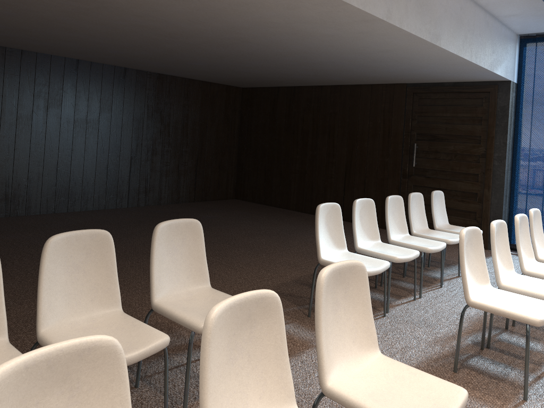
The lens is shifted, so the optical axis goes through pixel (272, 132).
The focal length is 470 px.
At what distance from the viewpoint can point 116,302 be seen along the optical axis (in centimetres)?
243

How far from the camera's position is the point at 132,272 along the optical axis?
4597 millimetres

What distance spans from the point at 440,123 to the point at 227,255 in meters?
4.02

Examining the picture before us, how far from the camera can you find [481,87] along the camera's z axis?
272 inches

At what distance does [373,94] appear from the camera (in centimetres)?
810

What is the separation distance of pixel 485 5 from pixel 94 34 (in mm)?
4582

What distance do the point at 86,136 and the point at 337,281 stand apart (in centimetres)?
654

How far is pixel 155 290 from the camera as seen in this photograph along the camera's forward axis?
261 centimetres

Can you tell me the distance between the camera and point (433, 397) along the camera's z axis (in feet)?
6.01

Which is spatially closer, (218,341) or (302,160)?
(218,341)

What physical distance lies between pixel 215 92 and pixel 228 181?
6.44 ft

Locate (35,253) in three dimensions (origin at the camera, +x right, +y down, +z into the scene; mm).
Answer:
(-2554, 1315, 5035)

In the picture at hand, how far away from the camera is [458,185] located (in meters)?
7.09

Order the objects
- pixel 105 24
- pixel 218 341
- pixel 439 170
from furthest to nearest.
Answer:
1. pixel 439 170
2. pixel 105 24
3. pixel 218 341

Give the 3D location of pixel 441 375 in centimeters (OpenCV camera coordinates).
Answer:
(107, 154, 295)

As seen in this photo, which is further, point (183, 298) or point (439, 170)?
point (439, 170)

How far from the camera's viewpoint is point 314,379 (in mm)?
2798

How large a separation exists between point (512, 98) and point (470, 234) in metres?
4.28

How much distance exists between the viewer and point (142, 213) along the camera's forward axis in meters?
7.81

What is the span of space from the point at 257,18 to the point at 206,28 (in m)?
0.74

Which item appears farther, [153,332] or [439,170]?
[439,170]

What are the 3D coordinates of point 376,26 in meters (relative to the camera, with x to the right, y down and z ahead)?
(0.91, -0.93, 4.08)

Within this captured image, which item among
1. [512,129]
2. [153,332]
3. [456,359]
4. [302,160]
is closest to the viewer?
[153,332]
